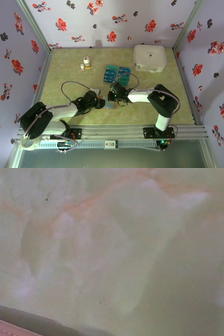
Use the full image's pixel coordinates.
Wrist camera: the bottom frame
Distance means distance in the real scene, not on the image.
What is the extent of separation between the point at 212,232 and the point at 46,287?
6.6cm

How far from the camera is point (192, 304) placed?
0.301ft

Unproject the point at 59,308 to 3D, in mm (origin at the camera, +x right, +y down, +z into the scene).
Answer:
(-19, 21, 123)

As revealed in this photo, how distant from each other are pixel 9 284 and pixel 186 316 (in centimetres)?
7.7

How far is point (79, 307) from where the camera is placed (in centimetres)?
11.7

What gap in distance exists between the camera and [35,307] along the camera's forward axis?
5.12 inches

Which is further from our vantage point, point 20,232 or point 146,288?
point 20,232

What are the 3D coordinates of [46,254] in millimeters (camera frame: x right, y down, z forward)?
(-24, 1, 127)

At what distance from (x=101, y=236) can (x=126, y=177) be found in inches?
0.80

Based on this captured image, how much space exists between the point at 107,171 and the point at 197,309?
53 mm

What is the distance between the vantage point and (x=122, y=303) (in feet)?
0.35

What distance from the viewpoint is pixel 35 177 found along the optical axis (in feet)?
0.43

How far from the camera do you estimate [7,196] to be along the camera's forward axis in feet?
0.46

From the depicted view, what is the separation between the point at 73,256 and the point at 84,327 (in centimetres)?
2.5

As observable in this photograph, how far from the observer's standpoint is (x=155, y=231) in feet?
0.33

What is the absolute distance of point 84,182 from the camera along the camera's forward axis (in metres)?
0.12

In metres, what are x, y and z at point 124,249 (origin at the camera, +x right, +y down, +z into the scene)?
(0.004, -0.001, 0.106)

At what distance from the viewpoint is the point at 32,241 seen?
0.13 m

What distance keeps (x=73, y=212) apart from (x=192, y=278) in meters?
0.05
